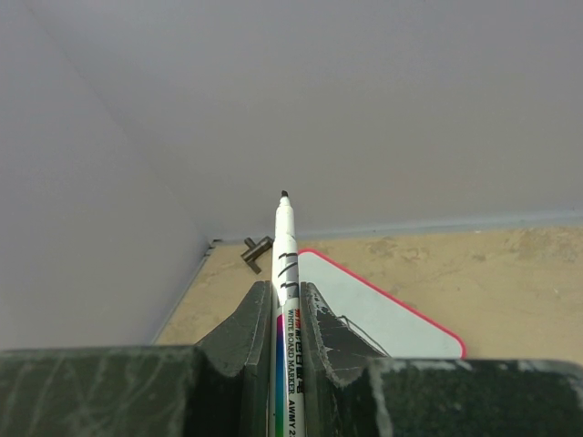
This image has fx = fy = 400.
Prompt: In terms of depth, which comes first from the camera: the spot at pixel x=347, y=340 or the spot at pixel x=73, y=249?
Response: the spot at pixel x=347, y=340

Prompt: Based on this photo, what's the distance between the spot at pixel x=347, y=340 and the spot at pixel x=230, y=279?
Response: around 37.1 inches

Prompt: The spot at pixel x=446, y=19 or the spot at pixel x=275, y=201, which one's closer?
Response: the spot at pixel x=446, y=19

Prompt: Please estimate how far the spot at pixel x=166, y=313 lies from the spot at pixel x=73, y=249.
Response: around 12.0 inches

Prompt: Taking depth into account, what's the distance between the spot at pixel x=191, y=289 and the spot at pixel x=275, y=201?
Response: around 12.9 inches

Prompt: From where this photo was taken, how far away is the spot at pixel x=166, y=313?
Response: around 41.6 inches

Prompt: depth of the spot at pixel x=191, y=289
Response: around 41.1 inches

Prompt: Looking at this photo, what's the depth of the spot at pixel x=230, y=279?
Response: around 39.5 inches

